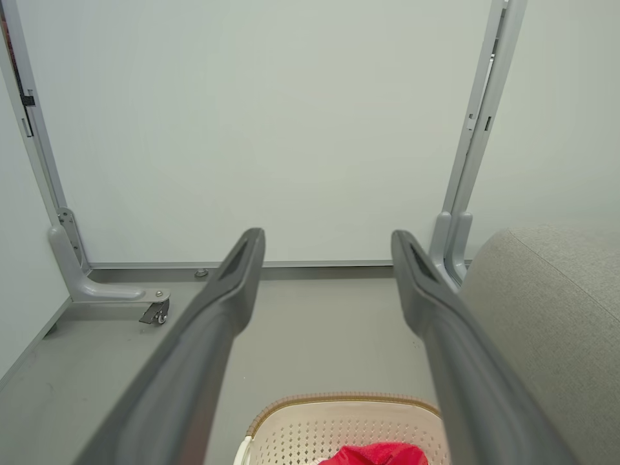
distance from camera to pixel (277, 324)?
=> ~31.3 in
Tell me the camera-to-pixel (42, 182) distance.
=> ~24.2 in
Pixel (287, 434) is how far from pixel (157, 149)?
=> ~24.6 in
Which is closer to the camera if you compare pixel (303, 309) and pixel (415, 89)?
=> Pixel (415, 89)
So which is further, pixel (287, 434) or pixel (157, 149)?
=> Pixel (157, 149)
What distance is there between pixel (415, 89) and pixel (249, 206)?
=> ~19.0 in
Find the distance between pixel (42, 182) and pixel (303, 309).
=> ~25.0 in
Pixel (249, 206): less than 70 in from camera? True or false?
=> True
